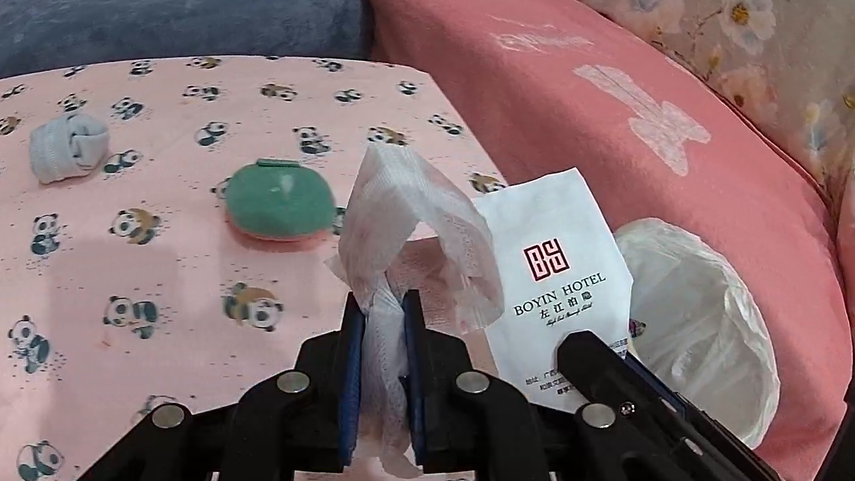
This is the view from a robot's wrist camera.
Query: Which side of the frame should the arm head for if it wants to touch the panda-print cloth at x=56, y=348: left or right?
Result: Left
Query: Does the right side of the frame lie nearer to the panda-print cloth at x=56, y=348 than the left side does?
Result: No
